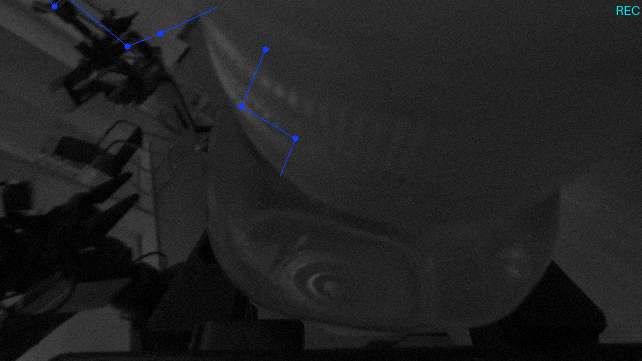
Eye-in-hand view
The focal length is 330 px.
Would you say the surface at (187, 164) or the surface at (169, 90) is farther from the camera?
The surface at (187, 164) is further.
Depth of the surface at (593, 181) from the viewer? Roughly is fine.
It's about 1 foot away.
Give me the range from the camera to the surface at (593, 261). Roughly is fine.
Depth: 1 foot.
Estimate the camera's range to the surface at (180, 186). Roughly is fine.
9 feet.
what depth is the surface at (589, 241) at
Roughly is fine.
Close to 1 foot.
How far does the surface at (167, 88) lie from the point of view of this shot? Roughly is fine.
It's about 6 feet away.
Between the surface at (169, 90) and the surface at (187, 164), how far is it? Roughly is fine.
The distance is about 4 feet.
